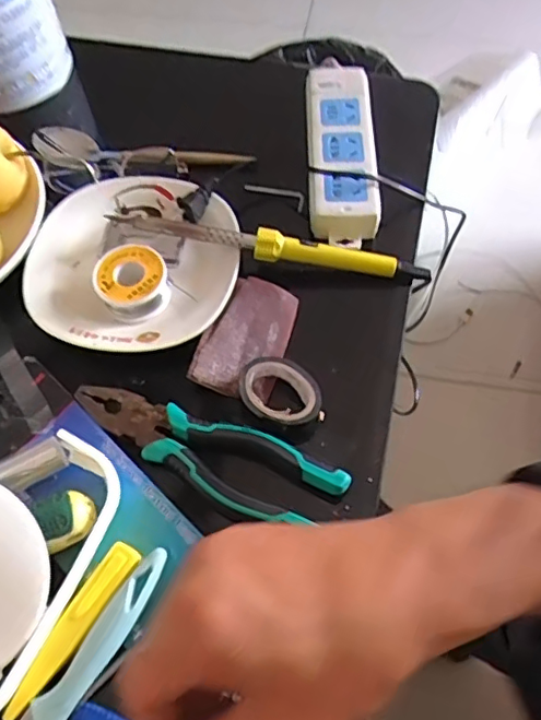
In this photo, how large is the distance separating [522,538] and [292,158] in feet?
1.313

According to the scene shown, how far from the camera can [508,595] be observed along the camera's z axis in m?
0.219

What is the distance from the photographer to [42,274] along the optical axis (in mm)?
484

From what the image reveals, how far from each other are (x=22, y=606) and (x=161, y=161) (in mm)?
359

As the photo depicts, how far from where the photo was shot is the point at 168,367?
457 mm

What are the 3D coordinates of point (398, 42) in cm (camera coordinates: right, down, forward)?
(25.2, -62.7, 122.4)

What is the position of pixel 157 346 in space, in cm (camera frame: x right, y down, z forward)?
(-8.1, -1.0, 45.3)

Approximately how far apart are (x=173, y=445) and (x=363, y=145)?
29.1 cm

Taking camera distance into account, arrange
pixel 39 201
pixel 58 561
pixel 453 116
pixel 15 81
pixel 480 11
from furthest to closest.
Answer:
pixel 453 116 > pixel 480 11 > pixel 15 81 > pixel 39 201 > pixel 58 561

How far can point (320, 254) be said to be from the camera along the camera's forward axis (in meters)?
0.480

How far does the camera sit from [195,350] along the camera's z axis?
45.6cm

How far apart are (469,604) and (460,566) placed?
0.042ft

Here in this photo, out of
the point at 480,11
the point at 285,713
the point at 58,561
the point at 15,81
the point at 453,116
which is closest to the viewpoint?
the point at 285,713

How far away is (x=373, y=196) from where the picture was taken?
0.500 metres

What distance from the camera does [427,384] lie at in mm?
917

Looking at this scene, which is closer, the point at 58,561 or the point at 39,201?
the point at 58,561

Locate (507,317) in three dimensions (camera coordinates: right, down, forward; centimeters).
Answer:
(36.2, -6.5, 95.1)

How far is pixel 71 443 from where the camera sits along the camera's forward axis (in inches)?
15.76

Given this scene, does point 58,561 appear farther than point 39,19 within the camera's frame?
No

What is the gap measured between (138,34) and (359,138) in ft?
4.327

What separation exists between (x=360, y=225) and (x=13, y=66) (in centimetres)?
33.4

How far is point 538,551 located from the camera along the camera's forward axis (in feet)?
0.732

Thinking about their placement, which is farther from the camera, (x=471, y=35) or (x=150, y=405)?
(x=471, y=35)
